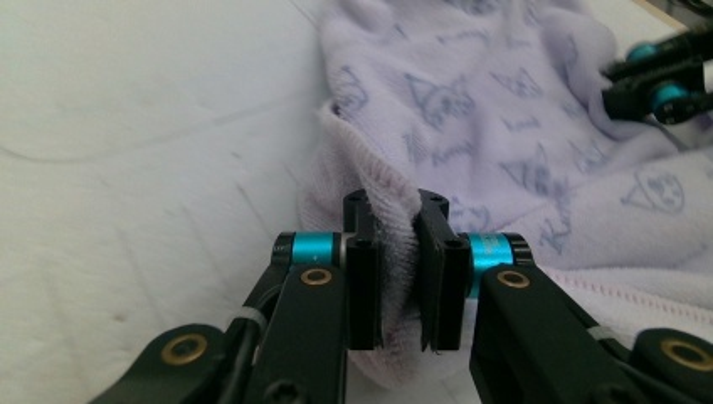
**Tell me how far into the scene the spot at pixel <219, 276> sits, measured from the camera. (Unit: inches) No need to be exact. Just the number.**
4

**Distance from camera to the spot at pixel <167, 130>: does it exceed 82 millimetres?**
yes

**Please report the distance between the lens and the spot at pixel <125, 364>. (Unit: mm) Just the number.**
94

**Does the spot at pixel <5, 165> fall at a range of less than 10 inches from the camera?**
yes

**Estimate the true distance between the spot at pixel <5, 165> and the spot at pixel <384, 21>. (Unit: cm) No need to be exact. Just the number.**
17

